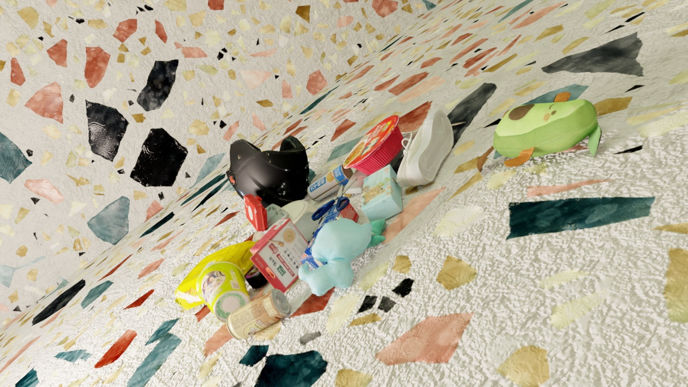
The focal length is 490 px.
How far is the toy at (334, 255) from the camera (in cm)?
94.4
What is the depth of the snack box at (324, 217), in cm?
107.0
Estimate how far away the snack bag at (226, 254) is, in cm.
126.9
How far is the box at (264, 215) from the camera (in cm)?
133.4
